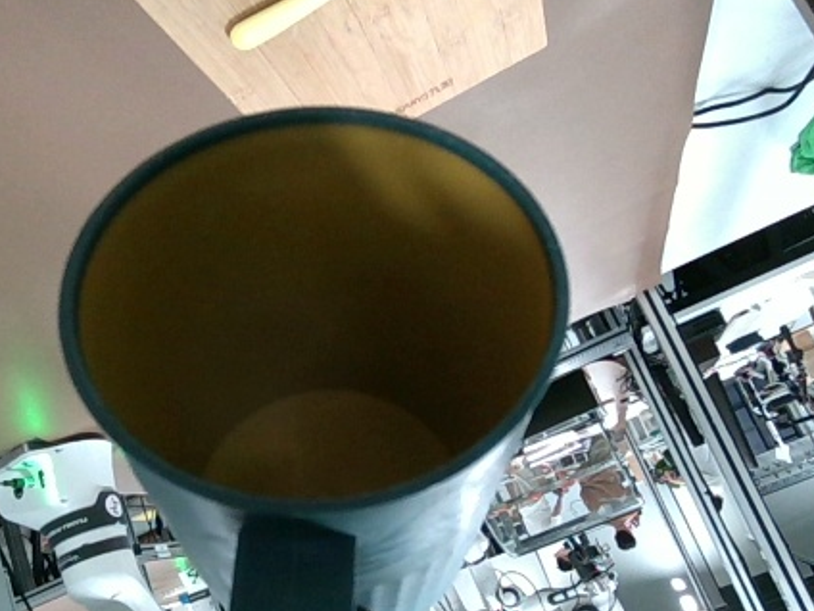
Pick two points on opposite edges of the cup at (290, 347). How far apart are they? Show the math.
Physical size ≈ 7.9 cm
Edges: (76, 247), (512, 451)
Apparent size = √((512 − 76)² + (451 − 247)²) = 481 px
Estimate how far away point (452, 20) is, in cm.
54.8
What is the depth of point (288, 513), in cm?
10.5
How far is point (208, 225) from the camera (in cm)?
14.9
